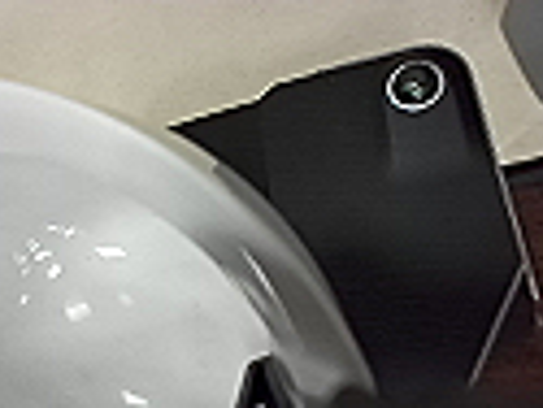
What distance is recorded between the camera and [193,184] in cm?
11.3

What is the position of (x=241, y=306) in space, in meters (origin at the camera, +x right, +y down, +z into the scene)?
(-0.012, 0.041, 0.156)

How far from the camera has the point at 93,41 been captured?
32.39 inches

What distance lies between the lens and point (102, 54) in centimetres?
84.9

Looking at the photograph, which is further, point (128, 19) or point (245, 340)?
point (128, 19)

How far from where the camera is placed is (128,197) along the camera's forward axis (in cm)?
14.5

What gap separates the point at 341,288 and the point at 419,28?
21.04 inches

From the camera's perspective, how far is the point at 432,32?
70.4 cm

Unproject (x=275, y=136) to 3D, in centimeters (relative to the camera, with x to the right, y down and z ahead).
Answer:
(0.4, -7.9, 46.2)

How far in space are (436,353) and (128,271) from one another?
29.9cm

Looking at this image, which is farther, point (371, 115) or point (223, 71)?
point (223, 71)

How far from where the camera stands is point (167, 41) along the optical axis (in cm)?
83.7

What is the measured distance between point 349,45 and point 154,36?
0.422 meters

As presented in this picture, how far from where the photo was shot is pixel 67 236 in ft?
0.533

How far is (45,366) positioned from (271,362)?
103 mm

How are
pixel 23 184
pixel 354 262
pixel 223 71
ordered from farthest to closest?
pixel 223 71 > pixel 354 262 > pixel 23 184

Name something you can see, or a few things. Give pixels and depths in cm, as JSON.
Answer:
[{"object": "white bowl", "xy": [58, 271], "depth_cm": 16.5}]

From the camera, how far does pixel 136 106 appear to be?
826 millimetres
